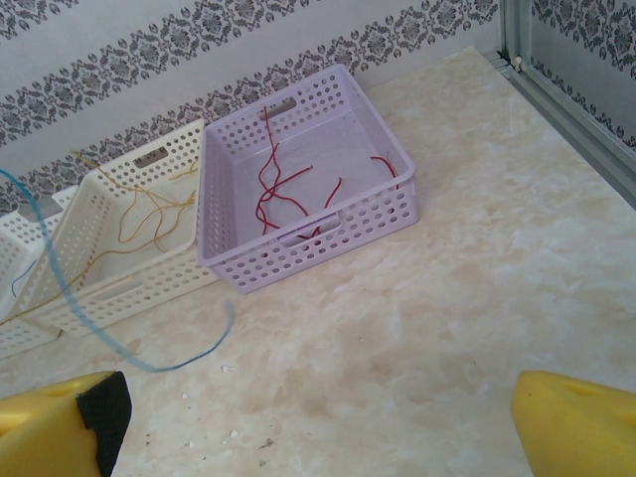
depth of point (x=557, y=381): 82 mm
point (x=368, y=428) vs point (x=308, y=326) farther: point (x=308, y=326)
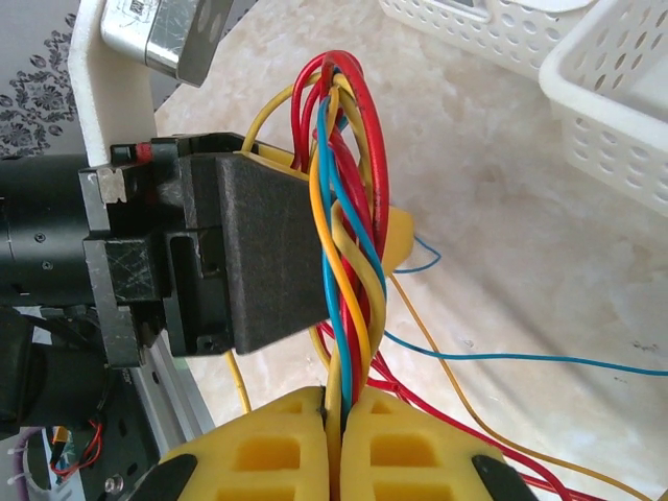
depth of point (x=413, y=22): 328 mm
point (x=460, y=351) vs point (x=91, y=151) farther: point (x=460, y=351)
